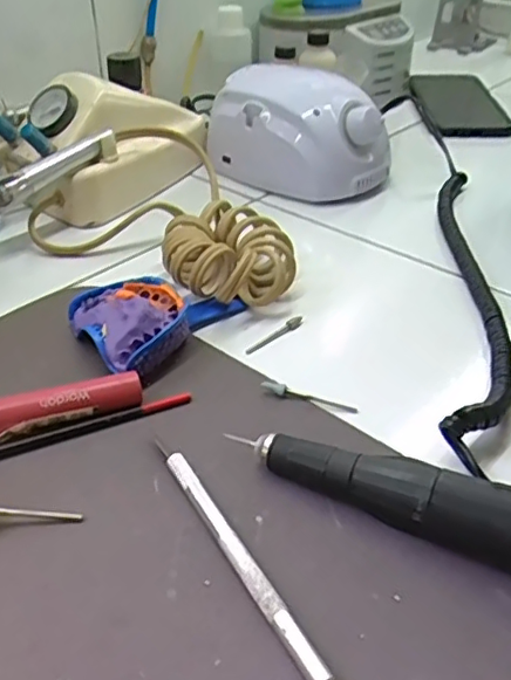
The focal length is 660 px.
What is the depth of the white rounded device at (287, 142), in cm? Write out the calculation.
Opposite edges: (207, 135), (388, 136)
Real size ≈ 15.2 cm
Apparent size = sqrt((388 - 207)^2 + (136 - 135)^2) = 181 px
Depth = focal length * real size / apparent size = 660 * 15.2 / 181 = 55.4 cm
